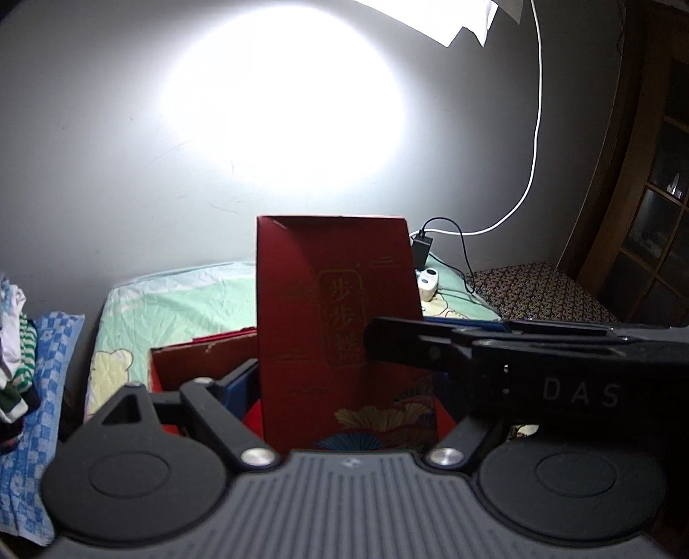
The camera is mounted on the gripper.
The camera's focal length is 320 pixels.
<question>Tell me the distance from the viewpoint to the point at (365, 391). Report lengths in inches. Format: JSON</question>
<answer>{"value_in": 5.2}</answer>
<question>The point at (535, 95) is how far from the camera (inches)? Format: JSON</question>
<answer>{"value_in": 29.7}</answer>
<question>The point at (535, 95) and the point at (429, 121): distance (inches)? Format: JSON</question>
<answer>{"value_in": 17.6}</answer>
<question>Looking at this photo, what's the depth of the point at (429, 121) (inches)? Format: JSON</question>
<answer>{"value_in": 26.5}</answer>
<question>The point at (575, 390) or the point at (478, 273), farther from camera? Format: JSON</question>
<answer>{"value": "point at (478, 273)"}</answer>
